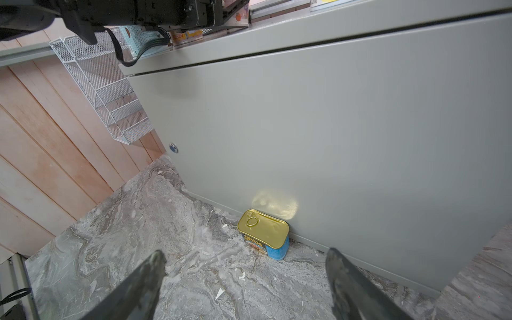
How long do you think the gold-topped tin is? Use a full sentence.
=> The estimated length of the gold-topped tin is 10.0 cm.
Estimate the distance between the camera and the gold-topped tin. Use a full sentence.
=> The photo places the gold-topped tin at a depth of 34.6 cm.
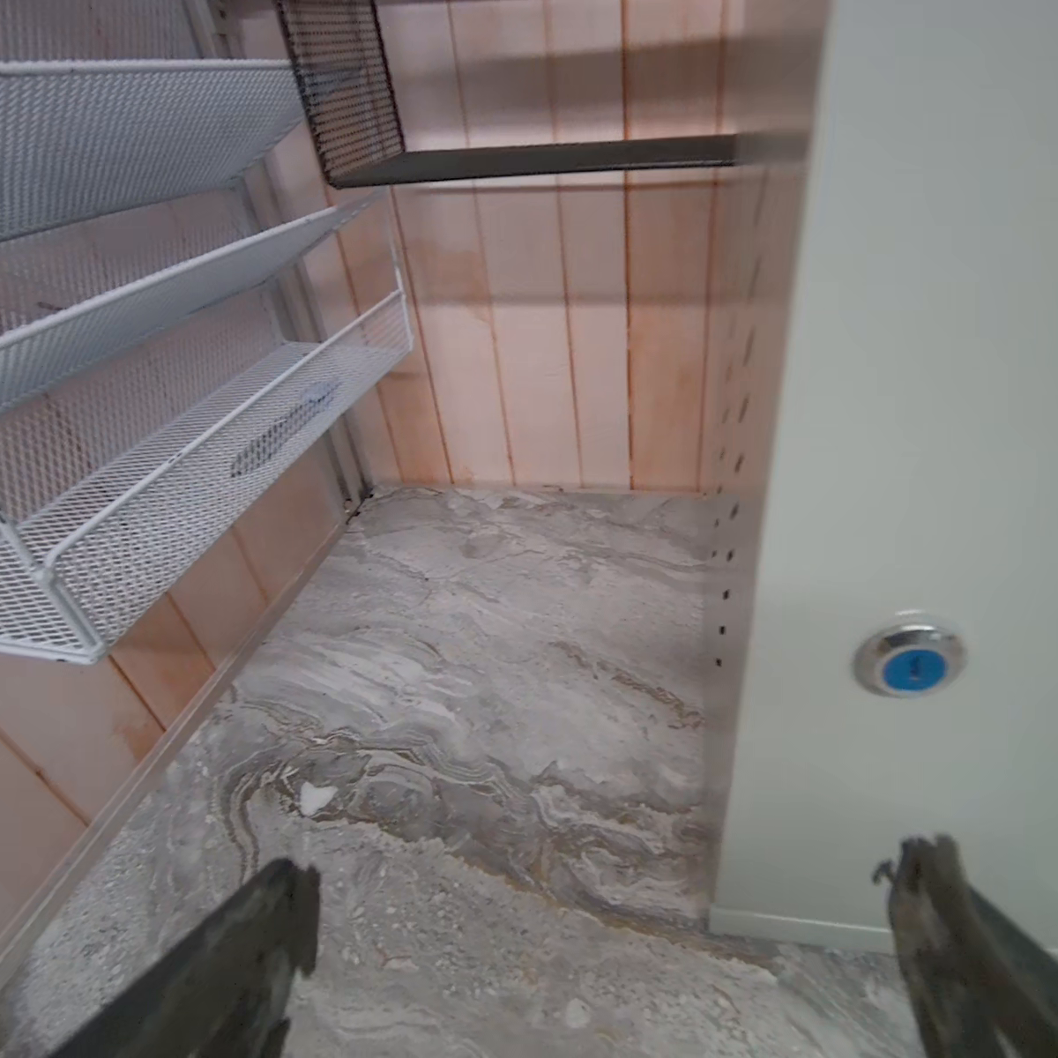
Estimate the distance between the camera and the lock. Use a full sentence.
=> The photo places the lock at a depth of 15.8 cm.
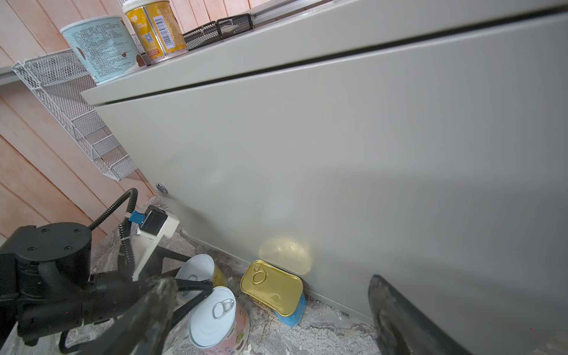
Estimate the distance between the camera and the gold-topped tin. Use a full sentence.
=> The photo places the gold-topped tin at a depth of 30.9 cm.
